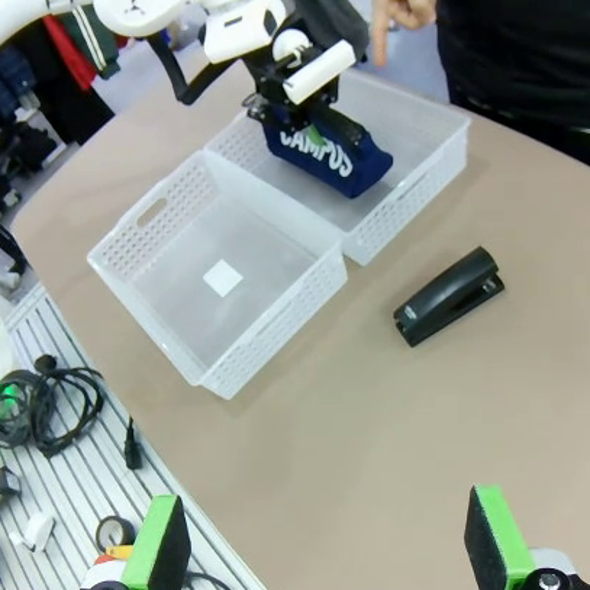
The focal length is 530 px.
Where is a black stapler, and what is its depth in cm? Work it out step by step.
Pixel: (468, 284)
Edge pixels: (400, 333), (497, 264)
Size in the image = √((497 − 400)² + (333 − 264)²) = 119 px
True size ≈ 11.7 cm
Distance = focal length × true size / size in the image = 530 × 11.7 / 119 = 52.1 cm
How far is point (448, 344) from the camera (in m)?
0.520
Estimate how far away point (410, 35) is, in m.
2.259
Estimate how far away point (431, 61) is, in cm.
211.7
